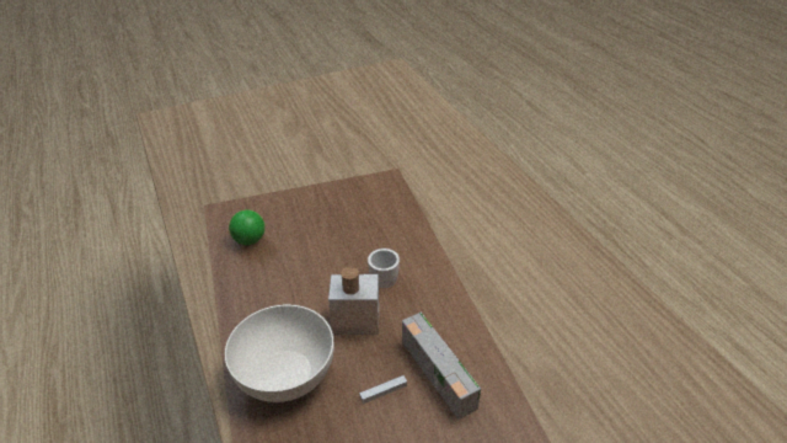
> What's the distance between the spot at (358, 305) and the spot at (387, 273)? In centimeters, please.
9.8 centimeters.
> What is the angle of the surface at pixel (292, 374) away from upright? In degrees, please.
90 degrees.
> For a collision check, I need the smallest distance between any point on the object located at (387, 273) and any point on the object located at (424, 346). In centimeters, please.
9.5 centimeters.
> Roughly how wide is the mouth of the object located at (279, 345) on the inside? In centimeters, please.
13.0 centimeters.
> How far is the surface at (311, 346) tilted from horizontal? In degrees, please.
40 degrees.
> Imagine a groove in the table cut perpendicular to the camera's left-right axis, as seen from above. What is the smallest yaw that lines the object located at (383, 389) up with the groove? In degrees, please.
65 degrees.
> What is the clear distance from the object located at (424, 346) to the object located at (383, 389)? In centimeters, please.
2.9 centimeters.
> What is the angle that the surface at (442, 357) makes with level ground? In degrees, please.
0 degrees.
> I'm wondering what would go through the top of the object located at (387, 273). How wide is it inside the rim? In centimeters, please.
3.9 centimeters.
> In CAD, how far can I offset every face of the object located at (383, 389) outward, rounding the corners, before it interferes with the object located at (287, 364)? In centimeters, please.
4.8 centimeters.
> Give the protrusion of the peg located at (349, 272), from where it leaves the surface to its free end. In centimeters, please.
3.0 centimeters.
